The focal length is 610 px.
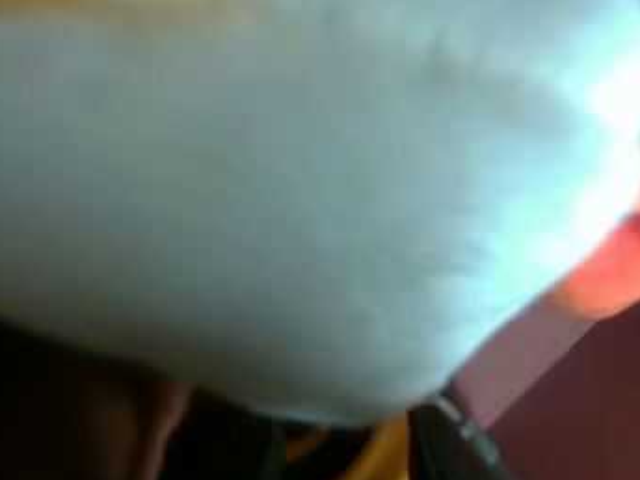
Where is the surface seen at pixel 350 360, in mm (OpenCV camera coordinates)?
(4, 15, 75)

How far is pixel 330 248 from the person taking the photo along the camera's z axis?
7.0cm

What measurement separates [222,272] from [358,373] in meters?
0.021

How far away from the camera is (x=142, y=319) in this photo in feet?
0.239

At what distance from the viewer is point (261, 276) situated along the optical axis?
0.071 m

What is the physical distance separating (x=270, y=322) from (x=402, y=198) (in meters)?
0.022

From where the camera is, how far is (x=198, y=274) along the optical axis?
0.231ft

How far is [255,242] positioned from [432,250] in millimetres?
21

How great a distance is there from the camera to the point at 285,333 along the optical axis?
2.89 inches

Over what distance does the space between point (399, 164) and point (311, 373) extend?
2.8cm

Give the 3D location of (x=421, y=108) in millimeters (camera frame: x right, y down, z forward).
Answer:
(12, -15, 68)

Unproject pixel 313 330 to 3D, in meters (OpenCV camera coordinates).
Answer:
(-0.001, 0.011, 0.073)

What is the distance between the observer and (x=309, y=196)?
6.9cm

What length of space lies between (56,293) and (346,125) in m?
0.039

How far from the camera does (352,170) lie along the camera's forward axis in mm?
68

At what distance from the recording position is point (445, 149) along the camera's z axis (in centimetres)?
7.0

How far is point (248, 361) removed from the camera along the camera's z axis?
0.075 meters
